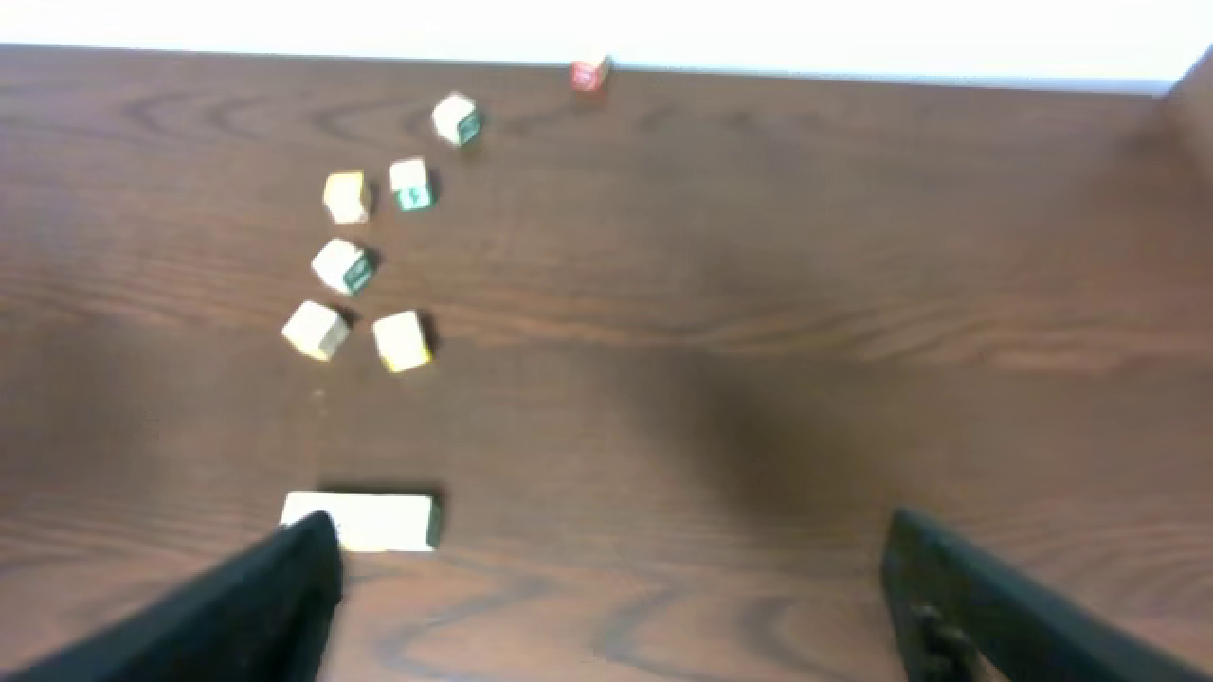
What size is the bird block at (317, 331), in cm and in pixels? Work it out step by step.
True size ≈ 3.9 cm
Endpoints: (295, 315), (338, 346)
Size in the image = √((338 - 295)² + (346 - 315)²) = 53 px
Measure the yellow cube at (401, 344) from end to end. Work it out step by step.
True size ≈ 4.2 cm
Endpoints: (393, 315), (409, 367)
Size in the image = √((409 - 393)² + (367 - 315)²) = 54 px
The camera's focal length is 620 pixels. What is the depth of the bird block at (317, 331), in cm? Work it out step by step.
Distance = focal length × true size / size in the image = 620 × 3.9 / 53 = 45.6 cm
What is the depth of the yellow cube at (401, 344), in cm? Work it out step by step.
Distance = focal length × true size / size in the image = 620 × 4.2 / 54 = 48.2 cm
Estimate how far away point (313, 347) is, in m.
0.46
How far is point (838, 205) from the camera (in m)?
0.56
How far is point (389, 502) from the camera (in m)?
0.41
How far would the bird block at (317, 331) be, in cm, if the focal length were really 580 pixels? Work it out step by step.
Distance = focal length × true size / size in the image = 580 × 3.9 / 53 = 42.7 cm
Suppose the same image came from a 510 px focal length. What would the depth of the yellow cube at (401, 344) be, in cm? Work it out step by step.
Distance = focal length × true size / size in the image = 510 × 4.2 / 54 = 39.7 cm
